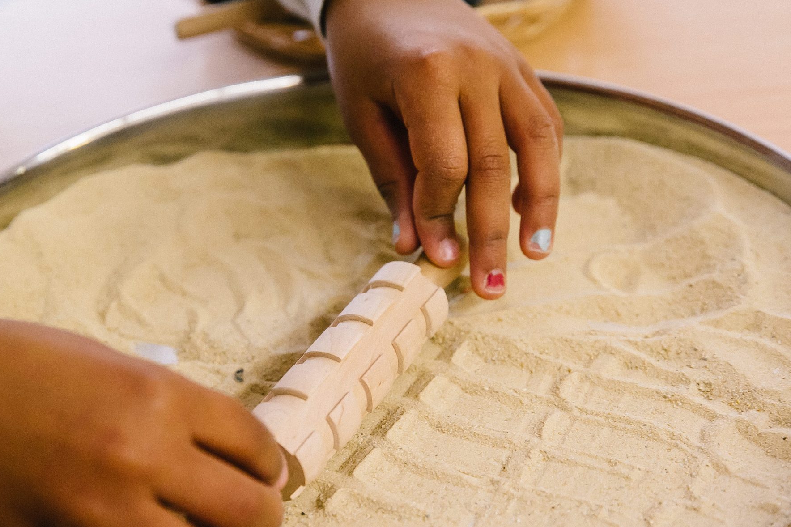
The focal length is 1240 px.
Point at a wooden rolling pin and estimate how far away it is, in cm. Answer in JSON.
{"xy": [354, 365], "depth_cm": 43.0}
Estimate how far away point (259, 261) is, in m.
0.522
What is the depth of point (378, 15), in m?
0.511
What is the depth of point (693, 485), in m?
0.415
